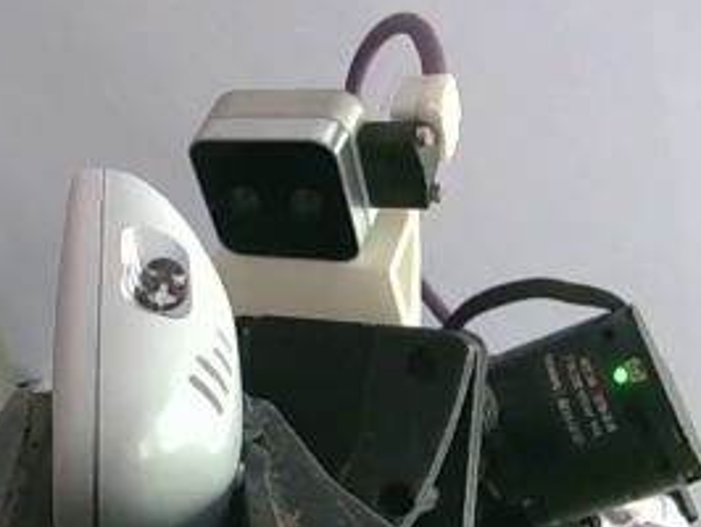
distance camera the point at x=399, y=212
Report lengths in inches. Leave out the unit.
11.1

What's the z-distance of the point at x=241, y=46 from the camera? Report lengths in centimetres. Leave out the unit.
70.7

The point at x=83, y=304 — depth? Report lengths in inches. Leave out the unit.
3.8

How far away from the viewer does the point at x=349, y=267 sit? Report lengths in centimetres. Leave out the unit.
27.4

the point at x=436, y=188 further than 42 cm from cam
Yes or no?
no

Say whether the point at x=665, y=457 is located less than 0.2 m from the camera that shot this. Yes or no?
no

